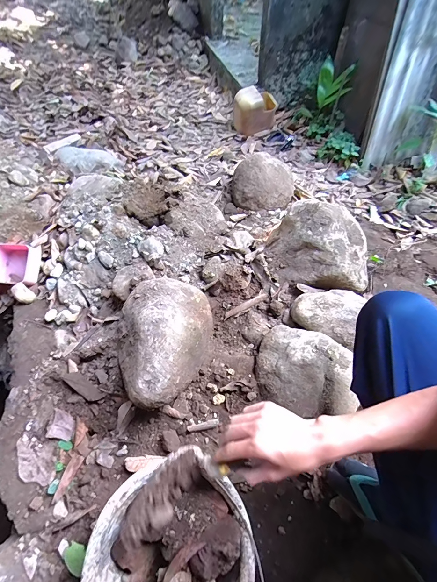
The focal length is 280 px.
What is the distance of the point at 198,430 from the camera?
647 mm

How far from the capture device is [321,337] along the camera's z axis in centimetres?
63.2

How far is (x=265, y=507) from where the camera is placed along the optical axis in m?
0.572

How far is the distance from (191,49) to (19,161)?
1634 mm

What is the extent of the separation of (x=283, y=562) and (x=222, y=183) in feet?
4.137

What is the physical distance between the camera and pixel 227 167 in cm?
135.0

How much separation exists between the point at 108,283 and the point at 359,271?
74.1cm

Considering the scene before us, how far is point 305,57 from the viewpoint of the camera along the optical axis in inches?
56.40

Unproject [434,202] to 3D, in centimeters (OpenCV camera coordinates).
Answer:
(92.1, -37.5, 119.1)

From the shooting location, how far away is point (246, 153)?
54.72 inches

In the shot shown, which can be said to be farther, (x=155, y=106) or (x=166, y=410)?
(x=155, y=106)

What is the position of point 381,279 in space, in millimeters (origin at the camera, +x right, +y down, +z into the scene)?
(569, -40, 977)

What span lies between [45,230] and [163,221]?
0.363 metres

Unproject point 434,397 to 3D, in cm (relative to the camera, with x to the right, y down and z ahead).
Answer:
(27.2, 13.5, 35.3)

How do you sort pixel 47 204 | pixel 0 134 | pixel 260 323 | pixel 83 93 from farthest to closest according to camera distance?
pixel 83 93, pixel 0 134, pixel 47 204, pixel 260 323

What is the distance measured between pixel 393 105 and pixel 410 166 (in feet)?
1.028

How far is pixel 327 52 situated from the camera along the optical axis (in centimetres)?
138.0

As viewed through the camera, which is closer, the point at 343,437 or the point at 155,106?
the point at 343,437

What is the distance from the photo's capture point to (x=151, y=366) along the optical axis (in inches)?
21.80

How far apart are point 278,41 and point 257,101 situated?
0.307 meters

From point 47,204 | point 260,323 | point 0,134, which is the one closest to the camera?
point 260,323

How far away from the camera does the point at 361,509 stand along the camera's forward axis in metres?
0.543

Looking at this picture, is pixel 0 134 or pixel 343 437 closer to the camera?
pixel 343 437
